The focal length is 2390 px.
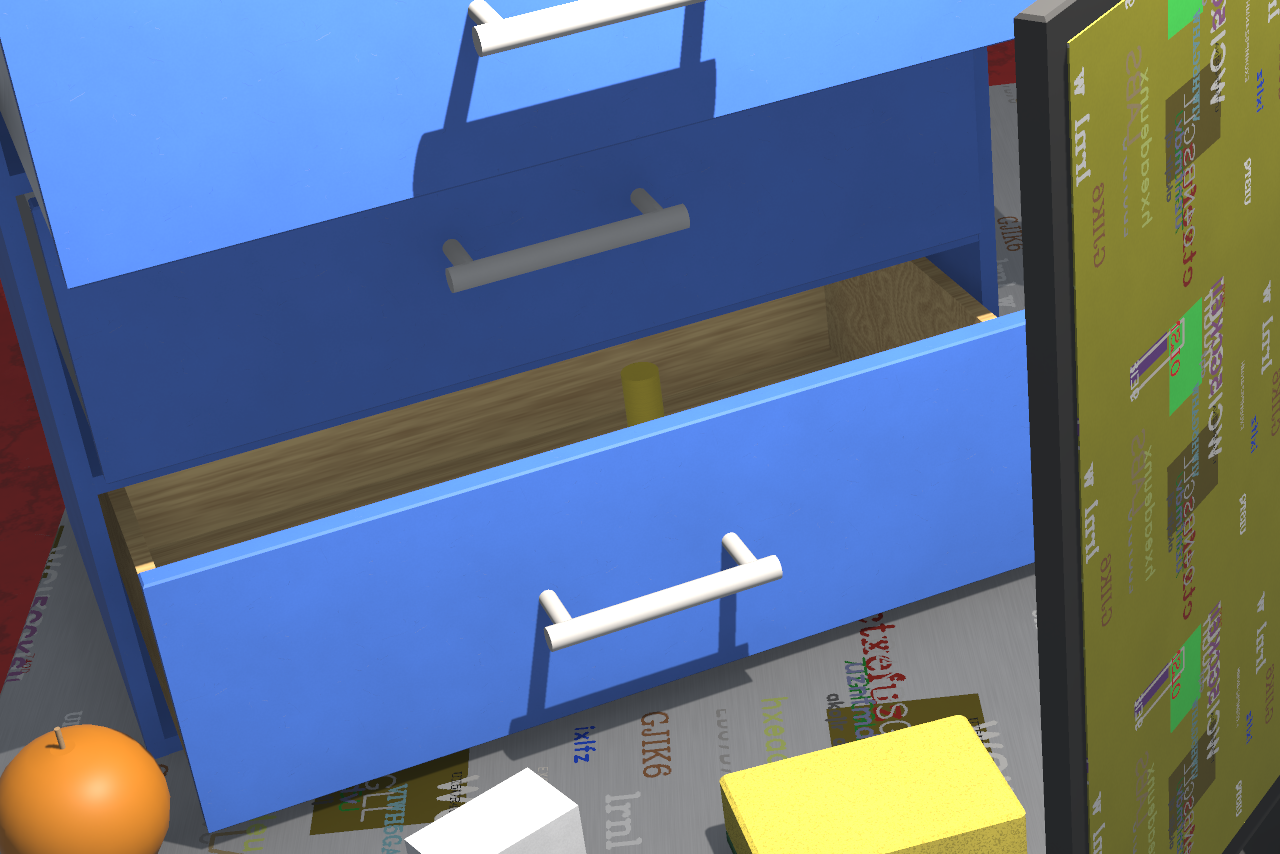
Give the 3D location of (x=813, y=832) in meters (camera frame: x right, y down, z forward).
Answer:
(0.069, 0.162, 0.951)

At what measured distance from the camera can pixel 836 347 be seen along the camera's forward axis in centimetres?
132.3

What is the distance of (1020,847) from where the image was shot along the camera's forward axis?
955 millimetres

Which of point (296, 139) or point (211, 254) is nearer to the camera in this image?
point (296, 139)

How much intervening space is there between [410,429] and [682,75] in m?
0.404

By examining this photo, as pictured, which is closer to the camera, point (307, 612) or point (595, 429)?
point (307, 612)

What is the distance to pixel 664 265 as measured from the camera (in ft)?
3.502

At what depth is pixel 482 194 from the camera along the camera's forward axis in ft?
3.344

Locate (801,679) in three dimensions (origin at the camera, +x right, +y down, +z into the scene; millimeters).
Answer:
(74, 116, 1095)

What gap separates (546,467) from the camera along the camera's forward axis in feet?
3.319

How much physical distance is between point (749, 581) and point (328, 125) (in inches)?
11.53

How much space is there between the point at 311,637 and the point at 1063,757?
0.461 m

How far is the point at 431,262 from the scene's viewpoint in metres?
1.025

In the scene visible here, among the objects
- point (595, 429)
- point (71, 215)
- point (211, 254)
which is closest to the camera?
point (71, 215)

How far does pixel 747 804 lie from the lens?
97.0cm

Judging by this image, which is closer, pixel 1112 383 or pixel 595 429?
pixel 1112 383

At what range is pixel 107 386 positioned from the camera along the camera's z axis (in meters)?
0.996

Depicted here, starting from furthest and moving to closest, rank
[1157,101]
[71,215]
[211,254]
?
1. [211,254]
2. [71,215]
3. [1157,101]

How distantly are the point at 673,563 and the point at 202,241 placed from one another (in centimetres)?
29.0

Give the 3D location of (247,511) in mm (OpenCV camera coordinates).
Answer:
(-205, 44, 1246)

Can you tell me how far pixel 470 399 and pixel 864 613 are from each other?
10.54 inches

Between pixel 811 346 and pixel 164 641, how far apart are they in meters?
0.472

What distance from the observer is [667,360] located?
129.9 centimetres
